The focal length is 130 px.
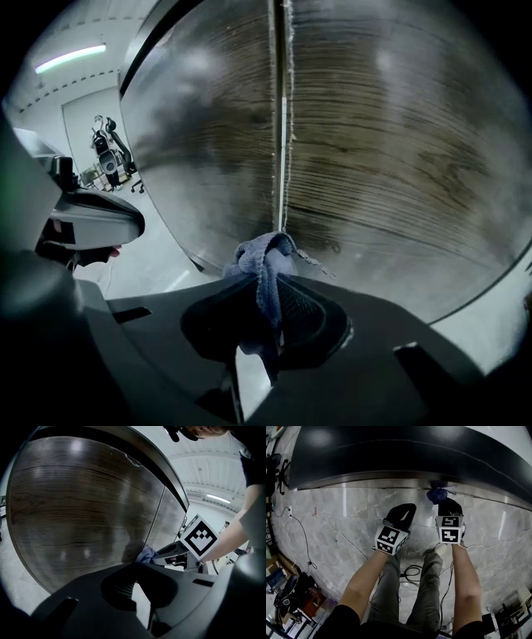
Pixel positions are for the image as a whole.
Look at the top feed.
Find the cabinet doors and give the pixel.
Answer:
(398, 149)

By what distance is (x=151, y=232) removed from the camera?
0.73 m

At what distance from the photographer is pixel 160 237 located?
2.284 ft

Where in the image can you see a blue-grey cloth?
(263, 254)

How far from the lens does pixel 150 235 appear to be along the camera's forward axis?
707 mm
